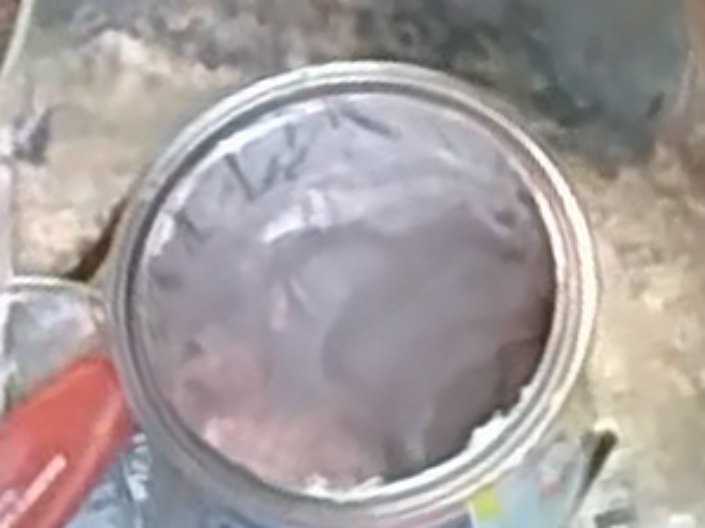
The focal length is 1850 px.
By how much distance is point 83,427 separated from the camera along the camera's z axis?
0.788m

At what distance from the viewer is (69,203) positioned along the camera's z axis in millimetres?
847

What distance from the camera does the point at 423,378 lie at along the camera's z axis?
0.796 m

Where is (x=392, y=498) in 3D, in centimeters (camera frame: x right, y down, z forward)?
(1.3, 7.6, 60.4)

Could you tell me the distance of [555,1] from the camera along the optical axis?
0.823 metres

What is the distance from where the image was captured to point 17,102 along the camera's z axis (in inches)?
33.33

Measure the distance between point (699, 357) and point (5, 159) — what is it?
319mm

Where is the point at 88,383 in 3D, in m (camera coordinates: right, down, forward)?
(-0.109, 0.049, 0.787)

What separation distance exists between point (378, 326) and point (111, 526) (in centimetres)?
14.1

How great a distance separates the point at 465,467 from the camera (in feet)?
1.986

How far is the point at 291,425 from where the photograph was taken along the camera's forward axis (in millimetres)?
794

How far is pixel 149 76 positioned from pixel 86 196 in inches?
2.46

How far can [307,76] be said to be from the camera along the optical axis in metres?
0.642

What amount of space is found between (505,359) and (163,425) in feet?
0.697

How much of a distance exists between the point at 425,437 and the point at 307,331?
0.068 meters

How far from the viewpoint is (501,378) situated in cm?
79.0

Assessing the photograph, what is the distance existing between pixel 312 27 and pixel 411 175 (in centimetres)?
14.0

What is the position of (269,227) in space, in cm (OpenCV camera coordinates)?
(-3.3, -1.5, 76.1)
